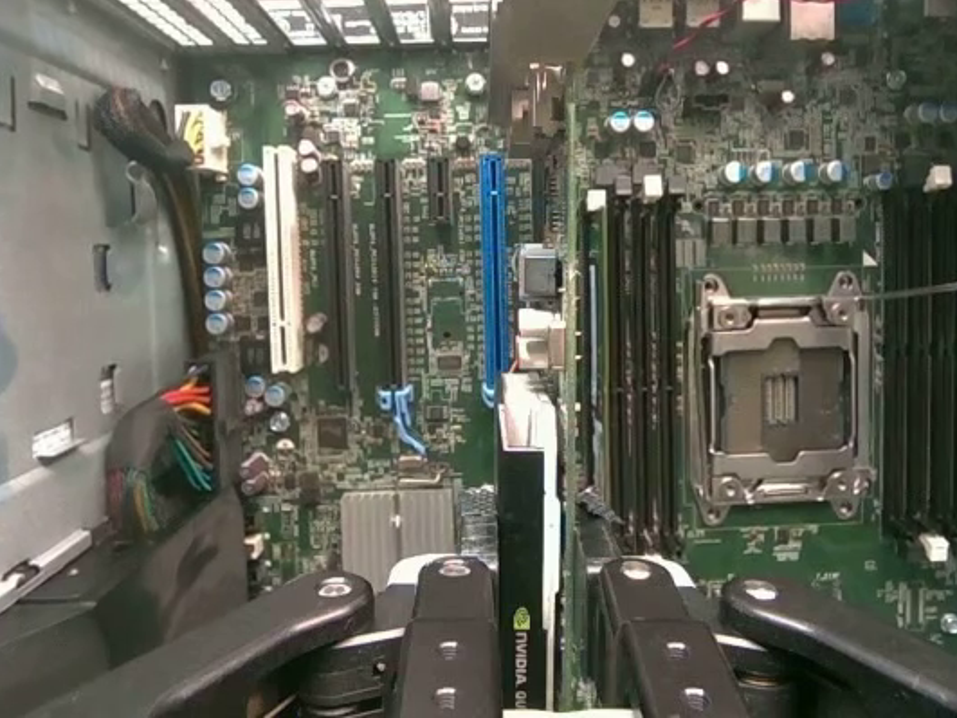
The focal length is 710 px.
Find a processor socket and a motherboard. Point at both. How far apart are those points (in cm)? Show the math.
Processor socket: at (779, 367), depth ≈ 28.8 cm
Motherboard: at (730, 202), depth ≈ 28.5 cm
Gap in the image plane ≈ 6.9 cm
Depth gap = 28.8 − 28.5 = 0.3 cm
Distance = √(gap in the image plane² + depth gap²) = √(6.9² + 0.3²) = 6.9 cm
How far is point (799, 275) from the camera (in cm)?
28.8
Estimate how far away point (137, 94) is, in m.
0.230
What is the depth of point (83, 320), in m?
0.211
